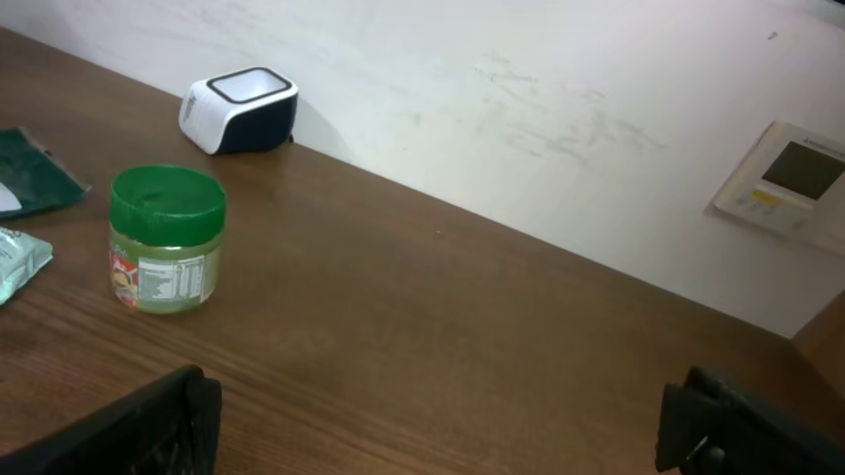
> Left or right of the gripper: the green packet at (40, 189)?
Left
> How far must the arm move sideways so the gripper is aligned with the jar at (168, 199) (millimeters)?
158 millimeters left
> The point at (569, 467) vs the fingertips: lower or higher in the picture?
Lower
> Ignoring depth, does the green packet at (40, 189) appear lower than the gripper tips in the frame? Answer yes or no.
No
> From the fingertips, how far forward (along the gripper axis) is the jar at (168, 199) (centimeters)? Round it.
18 centimeters
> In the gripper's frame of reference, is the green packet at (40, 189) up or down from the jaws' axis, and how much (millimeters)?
38 millimeters down
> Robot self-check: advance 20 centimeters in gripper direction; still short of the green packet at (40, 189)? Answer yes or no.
Yes
